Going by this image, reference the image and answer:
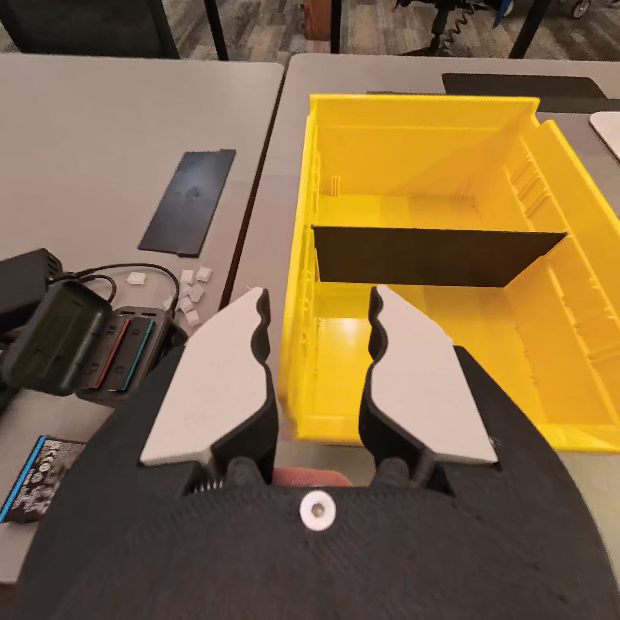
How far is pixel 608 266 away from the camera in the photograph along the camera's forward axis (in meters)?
0.182

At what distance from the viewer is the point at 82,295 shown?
0.225m

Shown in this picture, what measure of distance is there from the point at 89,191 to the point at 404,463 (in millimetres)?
487

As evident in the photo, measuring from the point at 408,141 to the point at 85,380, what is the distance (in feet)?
1.163

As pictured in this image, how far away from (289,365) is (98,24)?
1043 millimetres

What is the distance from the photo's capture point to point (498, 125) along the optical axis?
0.274 metres

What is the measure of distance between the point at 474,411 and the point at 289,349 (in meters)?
0.097

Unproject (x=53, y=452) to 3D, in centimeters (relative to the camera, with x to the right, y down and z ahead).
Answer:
(-19.4, 10.8, 22.4)

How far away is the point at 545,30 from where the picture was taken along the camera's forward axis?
223.8cm

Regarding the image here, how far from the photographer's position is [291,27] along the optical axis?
2321mm

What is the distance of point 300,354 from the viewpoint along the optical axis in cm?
17.5

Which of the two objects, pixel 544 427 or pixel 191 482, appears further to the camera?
pixel 544 427

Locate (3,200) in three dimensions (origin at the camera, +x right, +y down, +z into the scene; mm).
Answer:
(-390, -141, 382)

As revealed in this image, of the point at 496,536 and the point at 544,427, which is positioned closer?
the point at 496,536

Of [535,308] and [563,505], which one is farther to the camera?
[535,308]

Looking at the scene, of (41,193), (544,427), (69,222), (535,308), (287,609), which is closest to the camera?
(287,609)

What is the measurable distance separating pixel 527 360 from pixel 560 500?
0.771ft

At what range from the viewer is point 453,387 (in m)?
0.075

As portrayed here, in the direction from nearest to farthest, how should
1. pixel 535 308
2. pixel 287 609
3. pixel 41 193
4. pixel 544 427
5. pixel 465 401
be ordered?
1. pixel 287 609
2. pixel 465 401
3. pixel 544 427
4. pixel 535 308
5. pixel 41 193

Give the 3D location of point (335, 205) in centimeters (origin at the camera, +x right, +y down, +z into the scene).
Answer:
(3.1, -12.6, 34.2)

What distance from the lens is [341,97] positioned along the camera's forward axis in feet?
0.873

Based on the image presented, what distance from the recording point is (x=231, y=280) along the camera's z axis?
32.0 cm

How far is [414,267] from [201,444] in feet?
0.784
